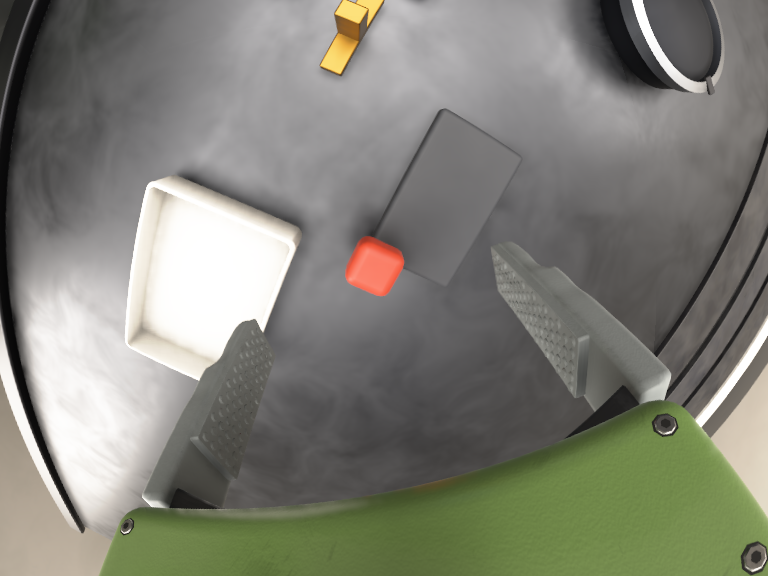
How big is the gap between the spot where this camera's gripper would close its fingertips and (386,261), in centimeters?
4.7

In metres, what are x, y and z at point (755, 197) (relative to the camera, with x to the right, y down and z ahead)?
(0.411, -0.100, 0.214)

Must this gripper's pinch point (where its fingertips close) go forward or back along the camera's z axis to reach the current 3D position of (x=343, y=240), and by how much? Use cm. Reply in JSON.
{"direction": "forward", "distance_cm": 7.4}

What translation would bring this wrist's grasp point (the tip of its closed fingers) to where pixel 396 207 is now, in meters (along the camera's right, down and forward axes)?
(0.011, -0.055, 0.055)

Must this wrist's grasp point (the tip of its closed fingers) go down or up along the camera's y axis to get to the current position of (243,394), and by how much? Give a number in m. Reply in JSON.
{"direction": "down", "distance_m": 0.032}

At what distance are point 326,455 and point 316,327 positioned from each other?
0.151 m

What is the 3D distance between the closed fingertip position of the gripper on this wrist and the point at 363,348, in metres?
0.118

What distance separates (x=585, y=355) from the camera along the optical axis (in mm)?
77

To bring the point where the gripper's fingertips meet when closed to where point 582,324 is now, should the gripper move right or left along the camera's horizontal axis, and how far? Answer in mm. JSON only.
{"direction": "right", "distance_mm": 53}

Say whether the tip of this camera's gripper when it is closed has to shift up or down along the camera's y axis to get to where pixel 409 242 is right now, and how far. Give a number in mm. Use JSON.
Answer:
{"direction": "up", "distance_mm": 35}

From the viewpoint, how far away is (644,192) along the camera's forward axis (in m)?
0.217

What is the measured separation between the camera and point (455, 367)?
27.2cm

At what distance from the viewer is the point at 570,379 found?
3.27 inches

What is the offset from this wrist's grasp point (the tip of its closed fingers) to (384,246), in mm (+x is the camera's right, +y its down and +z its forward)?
(4, -30, 44)

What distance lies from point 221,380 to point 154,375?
0.217 metres

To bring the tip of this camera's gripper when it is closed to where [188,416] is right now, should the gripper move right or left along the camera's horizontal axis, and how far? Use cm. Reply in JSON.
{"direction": "left", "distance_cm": 5.8}

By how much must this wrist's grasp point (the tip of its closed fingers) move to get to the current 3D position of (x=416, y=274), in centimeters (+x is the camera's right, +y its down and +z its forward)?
(2.4, -1.6, 7.6)

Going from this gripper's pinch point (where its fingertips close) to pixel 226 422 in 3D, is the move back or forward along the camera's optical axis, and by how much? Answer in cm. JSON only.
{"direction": "back", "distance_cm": 4.6}

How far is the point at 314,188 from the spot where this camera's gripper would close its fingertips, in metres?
0.097

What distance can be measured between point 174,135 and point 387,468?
34.9 centimetres
